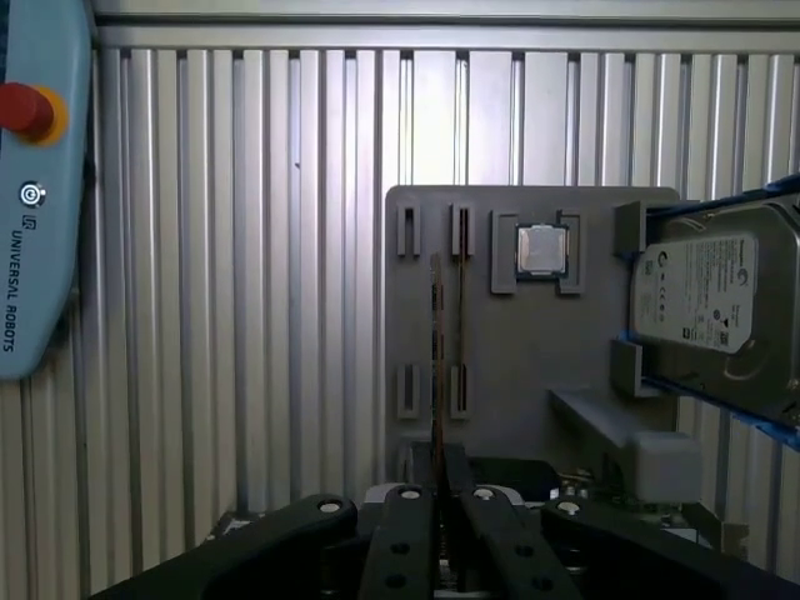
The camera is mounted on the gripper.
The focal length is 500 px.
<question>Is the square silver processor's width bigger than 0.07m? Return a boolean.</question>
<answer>false</answer>
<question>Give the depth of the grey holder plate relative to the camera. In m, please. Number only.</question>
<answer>0.348</answer>
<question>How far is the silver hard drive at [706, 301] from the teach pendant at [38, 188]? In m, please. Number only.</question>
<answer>0.402</answer>
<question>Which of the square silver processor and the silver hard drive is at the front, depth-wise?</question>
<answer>silver hard drive</answer>
